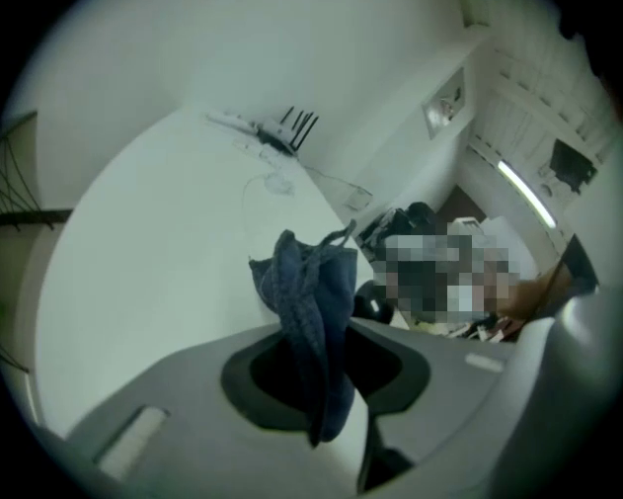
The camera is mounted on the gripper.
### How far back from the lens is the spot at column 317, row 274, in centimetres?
9.0 cm

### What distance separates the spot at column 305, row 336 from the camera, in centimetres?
7.8 cm

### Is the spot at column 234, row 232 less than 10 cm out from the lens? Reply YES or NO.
NO

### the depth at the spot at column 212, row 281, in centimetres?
16.1 cm

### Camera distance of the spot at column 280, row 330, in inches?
3.4 in

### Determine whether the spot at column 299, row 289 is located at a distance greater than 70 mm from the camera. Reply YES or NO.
YES

